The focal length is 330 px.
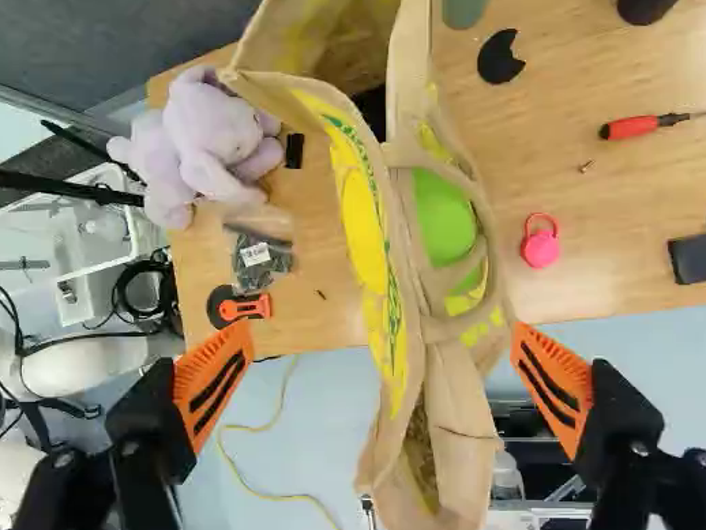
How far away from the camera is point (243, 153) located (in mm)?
525

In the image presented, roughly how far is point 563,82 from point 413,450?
536 millimetres

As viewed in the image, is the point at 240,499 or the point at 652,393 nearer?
the point at 652,393

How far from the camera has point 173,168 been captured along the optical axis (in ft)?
1.821

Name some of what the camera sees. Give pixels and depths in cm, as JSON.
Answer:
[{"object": "red-handled screwdriver", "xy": [634, 128], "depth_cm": 40.6}]

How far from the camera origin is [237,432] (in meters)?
1.553

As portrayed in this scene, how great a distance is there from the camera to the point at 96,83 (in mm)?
748

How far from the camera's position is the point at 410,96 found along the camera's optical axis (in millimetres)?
249

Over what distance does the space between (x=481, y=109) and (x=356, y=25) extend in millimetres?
252

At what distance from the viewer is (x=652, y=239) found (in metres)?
0.422

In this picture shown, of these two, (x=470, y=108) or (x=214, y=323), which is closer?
(x=470, y=108)

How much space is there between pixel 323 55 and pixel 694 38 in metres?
0.515

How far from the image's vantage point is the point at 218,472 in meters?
1.612

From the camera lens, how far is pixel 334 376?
1.357 metres

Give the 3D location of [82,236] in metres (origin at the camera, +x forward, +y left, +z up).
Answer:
(0.928, 0.728, 0.078)

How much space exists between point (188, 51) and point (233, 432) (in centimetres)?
151.5

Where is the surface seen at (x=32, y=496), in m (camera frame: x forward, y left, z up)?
(0.097, 0.092, -0.066)

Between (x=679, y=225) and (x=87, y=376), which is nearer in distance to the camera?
(x=679, y=225)
